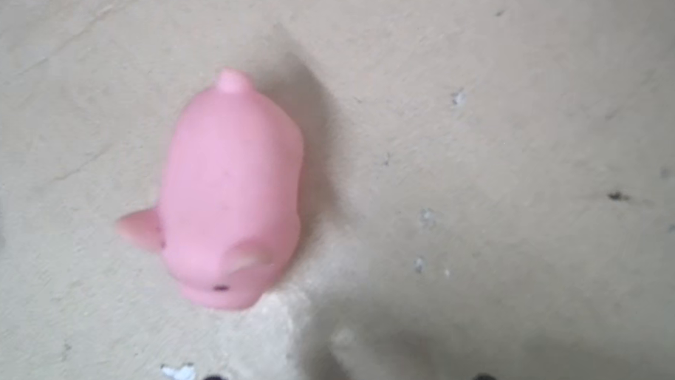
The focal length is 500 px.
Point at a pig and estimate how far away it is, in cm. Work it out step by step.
Location: (221, 224)
Opposite edges: (167, 157), (298, 235)
Size in pixels = sqrt((298 - 167)**2 + (235 - 157)**2) = 152 px
Actual size ~ 3.2 cm
Depth = focal length * actual size / size in pixels = 500 * 3.2 / 152 = 10.5 cm
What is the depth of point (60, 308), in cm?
13.7
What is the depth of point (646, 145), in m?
0.106
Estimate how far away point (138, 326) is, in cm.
13.1
